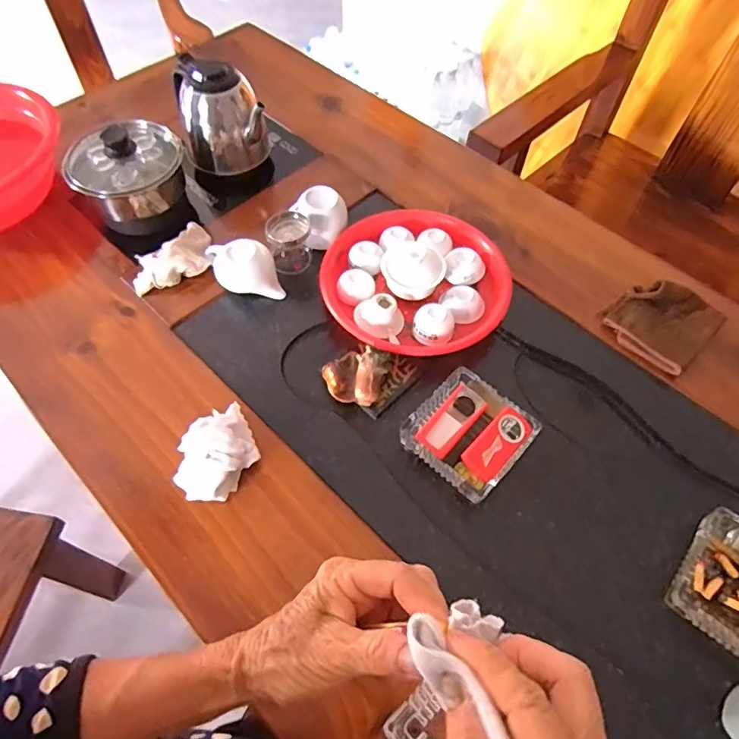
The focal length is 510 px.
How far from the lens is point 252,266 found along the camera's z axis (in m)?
0.686

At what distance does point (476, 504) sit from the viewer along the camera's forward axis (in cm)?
57.4

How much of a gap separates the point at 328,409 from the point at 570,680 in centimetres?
43.4

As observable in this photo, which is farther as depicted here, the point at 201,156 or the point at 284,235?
the point at 201,156

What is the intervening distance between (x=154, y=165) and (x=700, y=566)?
34.19 inches

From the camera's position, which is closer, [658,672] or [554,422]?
[658,672]

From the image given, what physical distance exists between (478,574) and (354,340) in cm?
32.4

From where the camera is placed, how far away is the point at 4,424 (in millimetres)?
1376

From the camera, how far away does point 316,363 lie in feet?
2.205

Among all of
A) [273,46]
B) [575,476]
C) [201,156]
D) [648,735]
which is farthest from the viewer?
[273,46]

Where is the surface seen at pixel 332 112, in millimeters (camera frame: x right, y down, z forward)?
(-69, -479, 957)

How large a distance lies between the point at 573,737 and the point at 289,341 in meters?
0.546

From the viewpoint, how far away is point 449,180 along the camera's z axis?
33.73 inches

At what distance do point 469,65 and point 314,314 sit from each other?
5.000 ft

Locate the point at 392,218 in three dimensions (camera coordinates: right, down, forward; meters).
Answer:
(0.034, -0.223, 0.761)

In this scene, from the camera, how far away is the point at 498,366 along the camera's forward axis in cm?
67.0

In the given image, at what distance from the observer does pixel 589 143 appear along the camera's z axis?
1414 mm

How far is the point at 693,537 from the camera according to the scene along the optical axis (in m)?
0.549

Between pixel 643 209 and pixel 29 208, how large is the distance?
4.610 feet

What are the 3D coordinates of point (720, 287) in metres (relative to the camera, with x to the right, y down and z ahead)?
(0.892, -0.209, 1.304)

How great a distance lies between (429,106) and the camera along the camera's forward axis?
1.992m

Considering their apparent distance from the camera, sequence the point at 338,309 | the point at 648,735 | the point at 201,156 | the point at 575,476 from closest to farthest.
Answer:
the point at 648,735 < the point at 575,476 < the point at 338,309 < the point at 201,156

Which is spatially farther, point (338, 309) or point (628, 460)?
point (338, 309)
